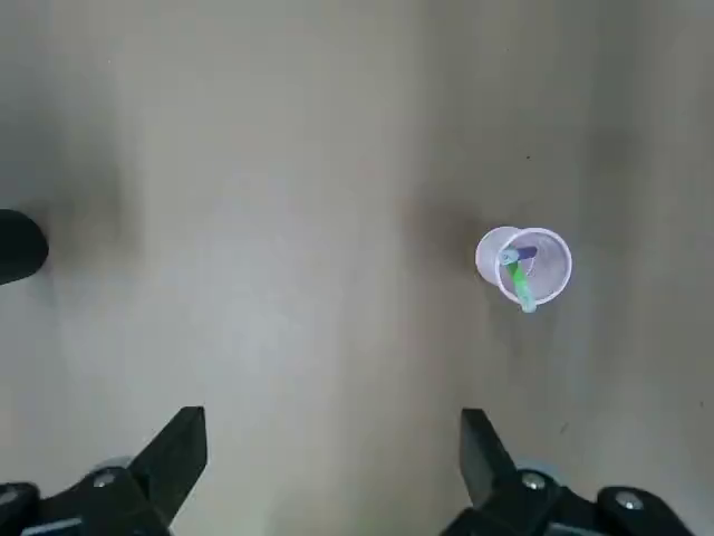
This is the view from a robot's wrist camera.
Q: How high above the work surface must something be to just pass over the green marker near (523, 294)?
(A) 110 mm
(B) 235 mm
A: A
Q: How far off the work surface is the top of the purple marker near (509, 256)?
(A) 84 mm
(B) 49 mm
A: A
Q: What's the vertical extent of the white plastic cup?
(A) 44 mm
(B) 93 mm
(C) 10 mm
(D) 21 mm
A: B
